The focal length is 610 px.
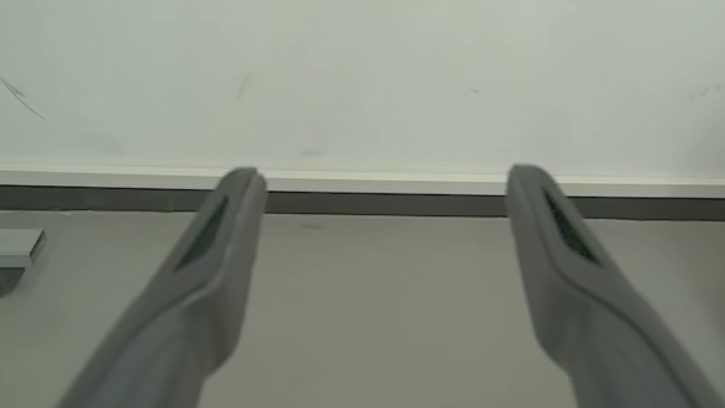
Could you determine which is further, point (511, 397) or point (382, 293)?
point (382, 293)

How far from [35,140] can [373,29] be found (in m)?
0.45

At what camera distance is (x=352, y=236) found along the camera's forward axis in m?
0.81

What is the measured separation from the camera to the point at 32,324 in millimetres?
683

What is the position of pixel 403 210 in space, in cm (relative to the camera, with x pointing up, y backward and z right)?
(-0.8, -83.9, 5.7)

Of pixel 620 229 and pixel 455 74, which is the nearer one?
pixel 455 74

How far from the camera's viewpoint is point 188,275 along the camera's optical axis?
0.09 m

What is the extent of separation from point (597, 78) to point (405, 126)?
24.1 centimetres

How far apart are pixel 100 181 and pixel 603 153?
0.66 metres

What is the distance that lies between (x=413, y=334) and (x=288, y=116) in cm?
29.8

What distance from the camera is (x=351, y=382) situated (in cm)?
64.9

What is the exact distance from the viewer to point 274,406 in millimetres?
626

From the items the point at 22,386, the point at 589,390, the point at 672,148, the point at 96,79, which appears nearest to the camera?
the point at 589,390

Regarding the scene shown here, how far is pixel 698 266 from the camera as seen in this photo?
2.622 ft

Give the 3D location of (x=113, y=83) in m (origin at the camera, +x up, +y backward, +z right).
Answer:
(0.143, -0.706, -0.296)

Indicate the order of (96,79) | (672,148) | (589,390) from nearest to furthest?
(589,390) < (96,79) < (672,148)

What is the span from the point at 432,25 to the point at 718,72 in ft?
1.19

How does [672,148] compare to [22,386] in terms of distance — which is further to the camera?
[672,148]

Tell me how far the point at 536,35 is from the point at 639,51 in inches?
5.10

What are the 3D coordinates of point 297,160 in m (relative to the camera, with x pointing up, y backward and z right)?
(0.058, -0.785, -0.085)

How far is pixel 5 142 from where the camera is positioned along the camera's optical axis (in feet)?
2.48

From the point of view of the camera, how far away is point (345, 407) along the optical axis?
63.0 centimetres

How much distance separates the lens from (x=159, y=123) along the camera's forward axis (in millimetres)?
744
